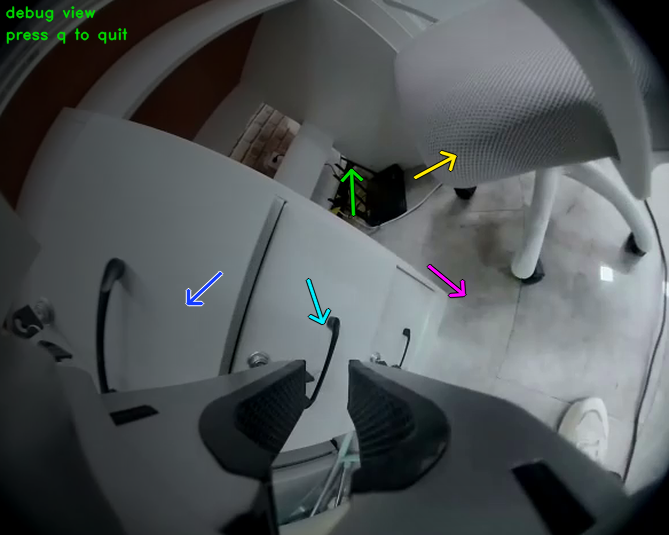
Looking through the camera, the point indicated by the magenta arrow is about 371 mm away.
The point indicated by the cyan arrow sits 173 mm from the camera.
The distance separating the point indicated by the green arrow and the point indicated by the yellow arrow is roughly 830 mm.
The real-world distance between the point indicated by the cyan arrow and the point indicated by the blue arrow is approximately 122 mm.
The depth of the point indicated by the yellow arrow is 129 mm.
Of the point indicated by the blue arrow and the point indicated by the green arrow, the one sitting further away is the point indicated by the green arrow.
